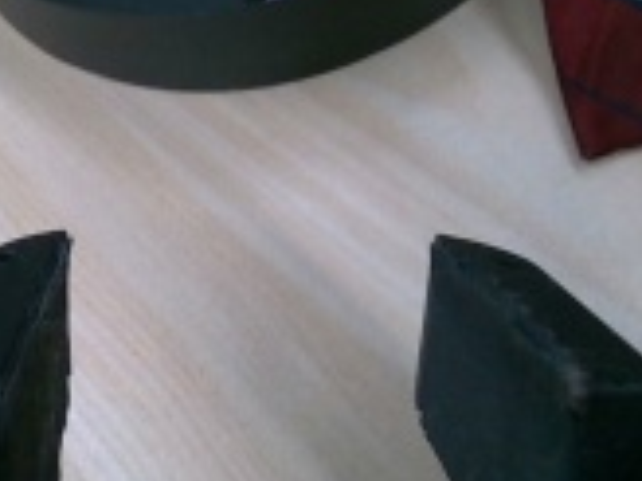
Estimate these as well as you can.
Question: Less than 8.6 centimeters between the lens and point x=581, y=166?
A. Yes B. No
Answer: B.

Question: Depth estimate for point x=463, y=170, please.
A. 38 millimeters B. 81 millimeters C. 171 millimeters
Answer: C.

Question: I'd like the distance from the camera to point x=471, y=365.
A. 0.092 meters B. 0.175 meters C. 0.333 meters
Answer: A.

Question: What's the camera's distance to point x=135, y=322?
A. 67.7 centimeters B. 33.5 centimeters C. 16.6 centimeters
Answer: C.

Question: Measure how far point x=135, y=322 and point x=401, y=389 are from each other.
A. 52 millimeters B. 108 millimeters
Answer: A.

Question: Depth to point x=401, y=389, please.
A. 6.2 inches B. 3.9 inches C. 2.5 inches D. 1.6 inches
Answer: A.

